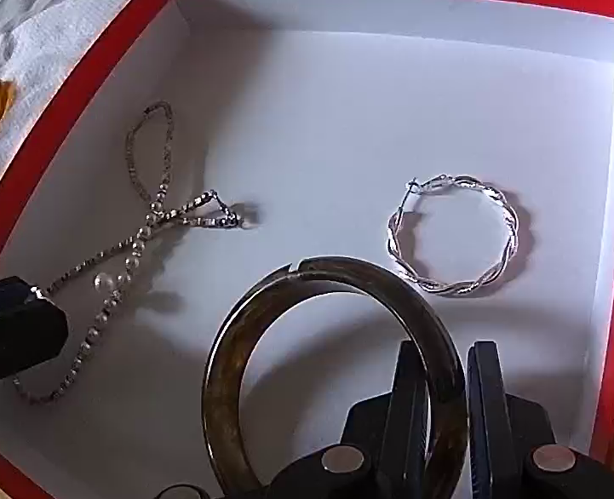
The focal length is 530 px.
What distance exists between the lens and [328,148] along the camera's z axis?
0.181 metres

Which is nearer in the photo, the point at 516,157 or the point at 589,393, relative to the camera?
the point at 589,393

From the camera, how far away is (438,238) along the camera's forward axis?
0.152 meters

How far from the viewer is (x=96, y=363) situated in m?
0.171

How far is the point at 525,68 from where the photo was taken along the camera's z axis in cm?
16.9

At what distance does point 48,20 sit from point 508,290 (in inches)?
14.11

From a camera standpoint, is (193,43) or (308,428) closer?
(308,428)

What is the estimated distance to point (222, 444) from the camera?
13.6cm

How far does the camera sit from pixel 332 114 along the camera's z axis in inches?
7.40

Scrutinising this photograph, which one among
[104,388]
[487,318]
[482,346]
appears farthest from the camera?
[104,388]

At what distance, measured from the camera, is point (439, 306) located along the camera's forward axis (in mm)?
142

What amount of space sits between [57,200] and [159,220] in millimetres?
51

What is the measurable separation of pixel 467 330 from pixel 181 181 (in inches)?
4.73

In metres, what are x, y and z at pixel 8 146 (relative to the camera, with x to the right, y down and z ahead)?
(-0.170, -0.052, 0.255)

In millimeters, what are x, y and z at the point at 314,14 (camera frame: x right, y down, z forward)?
(-1, -97, 204)

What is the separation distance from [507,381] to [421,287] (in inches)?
1.43

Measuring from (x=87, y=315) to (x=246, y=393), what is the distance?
74 mm

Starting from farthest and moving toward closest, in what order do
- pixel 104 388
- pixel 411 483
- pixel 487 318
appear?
pixel 104 388 > pixel 487 318 > pixel 411 483

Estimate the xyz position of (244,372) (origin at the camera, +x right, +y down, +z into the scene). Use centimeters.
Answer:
(-1.8, 3.4, 14.4)

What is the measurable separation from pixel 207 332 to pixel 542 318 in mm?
100

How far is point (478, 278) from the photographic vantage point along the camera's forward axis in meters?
0.142

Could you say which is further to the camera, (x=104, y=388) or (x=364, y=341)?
(x=104, y=388)

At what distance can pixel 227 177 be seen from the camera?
0.626 ft
